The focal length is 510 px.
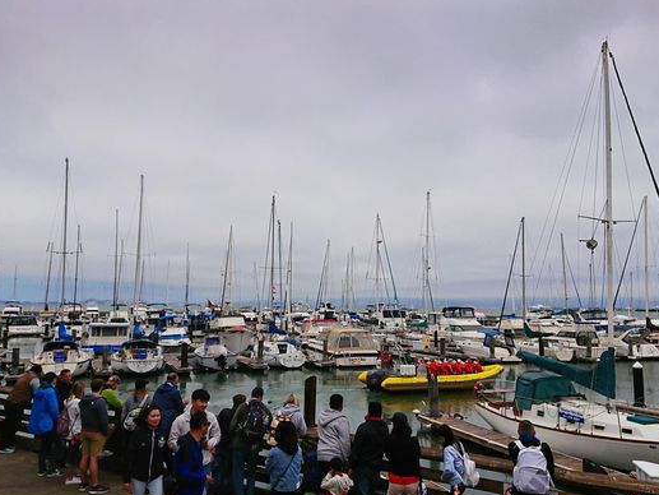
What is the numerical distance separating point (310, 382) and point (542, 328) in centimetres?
4799

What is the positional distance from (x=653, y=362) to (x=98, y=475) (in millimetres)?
50480

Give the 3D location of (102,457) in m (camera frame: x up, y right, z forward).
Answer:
(-3.78, -4.08, 9.11)

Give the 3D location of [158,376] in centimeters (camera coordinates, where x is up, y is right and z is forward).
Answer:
(-919, -1204, 3585)

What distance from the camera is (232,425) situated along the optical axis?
7818 mm

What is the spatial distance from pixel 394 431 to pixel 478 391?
697 inches

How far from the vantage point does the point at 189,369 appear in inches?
1466

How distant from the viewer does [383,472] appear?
7693 mm

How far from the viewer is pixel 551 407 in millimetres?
17913

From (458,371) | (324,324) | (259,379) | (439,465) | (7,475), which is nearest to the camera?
(7,475)

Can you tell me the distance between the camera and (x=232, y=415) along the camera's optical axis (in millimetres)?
8322

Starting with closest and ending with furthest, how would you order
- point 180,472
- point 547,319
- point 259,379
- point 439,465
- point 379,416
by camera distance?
point 180,472, point 379,416, point 439,465, point 259,379, point 547,319

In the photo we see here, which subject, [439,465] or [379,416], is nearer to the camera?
[379,416]

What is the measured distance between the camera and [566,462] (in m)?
13.7

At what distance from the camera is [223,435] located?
8145 mm

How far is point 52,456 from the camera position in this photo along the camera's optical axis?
30.3 feet

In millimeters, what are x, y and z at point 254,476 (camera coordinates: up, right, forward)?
(-3476, -1138, 7657)

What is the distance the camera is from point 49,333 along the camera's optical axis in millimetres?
55794

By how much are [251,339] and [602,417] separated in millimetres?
33509

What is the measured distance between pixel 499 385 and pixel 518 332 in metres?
28.5

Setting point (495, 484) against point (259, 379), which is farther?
point (259, 379)

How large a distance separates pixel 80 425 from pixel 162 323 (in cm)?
6009

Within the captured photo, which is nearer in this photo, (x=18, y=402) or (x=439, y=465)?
(x=18, y=402)
